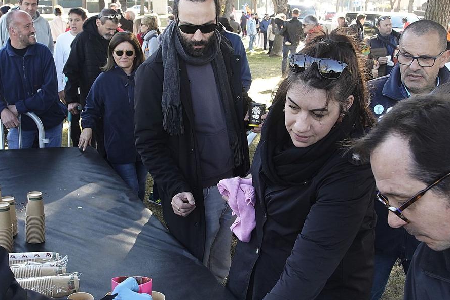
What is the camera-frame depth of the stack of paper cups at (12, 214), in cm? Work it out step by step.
Edges: (4, 196), (17, 235)
True size across the line of sight: about 19.1 cm
Size in the image = sqrt((17 - 4)^2 + (235 - 196)^2) = 41 px
Focal length: about 550 px
Depth = focal length * true size / size in the image = 550 * 19.1 / 41 = 256.2 cm
